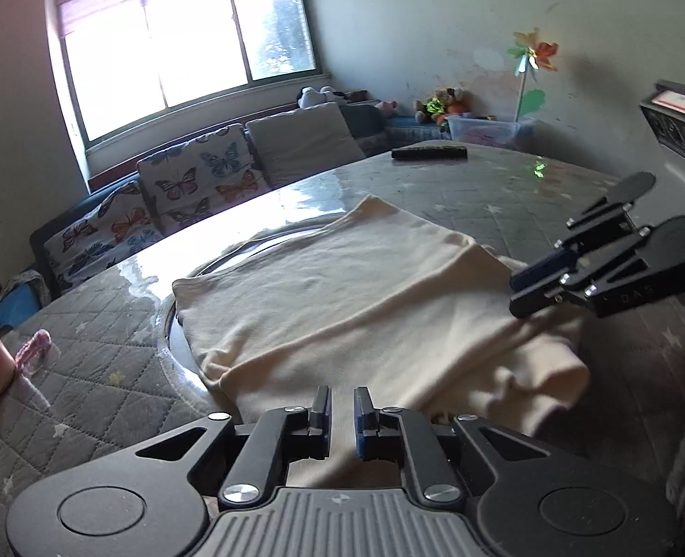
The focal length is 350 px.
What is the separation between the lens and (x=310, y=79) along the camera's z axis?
267.6cm

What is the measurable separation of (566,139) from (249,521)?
188.7 centimetres

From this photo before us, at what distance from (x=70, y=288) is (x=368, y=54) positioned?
2493 mm

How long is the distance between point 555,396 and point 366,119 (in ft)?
7.556

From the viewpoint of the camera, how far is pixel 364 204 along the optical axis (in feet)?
1.469

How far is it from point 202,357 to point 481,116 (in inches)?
80.15

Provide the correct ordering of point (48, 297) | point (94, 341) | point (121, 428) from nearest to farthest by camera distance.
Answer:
point (121, 428), point (94, 341), point (48, 297)

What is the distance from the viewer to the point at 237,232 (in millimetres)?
496

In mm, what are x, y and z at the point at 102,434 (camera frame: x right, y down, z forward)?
(-190, 117, 201)

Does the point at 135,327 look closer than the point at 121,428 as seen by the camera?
No

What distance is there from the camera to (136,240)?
1.447 meters

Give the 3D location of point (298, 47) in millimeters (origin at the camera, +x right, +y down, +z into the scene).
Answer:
(-391, -2107, 2592)

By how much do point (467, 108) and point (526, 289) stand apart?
2.027 metres

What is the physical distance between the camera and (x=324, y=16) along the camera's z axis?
2350mm

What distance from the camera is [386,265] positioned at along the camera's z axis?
33.7cm

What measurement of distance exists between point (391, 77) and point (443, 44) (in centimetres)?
55.6

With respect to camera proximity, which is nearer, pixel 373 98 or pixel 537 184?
pixel 537 184

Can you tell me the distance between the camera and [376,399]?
0.591 ft

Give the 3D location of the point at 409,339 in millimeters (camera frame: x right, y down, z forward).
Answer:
(44, 40, 224)

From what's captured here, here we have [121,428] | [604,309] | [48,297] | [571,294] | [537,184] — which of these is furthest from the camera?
[48,297]

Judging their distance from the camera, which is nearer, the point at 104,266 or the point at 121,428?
the point at 121,428

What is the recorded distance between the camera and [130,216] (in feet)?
4.849

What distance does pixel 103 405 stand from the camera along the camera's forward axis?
229mm
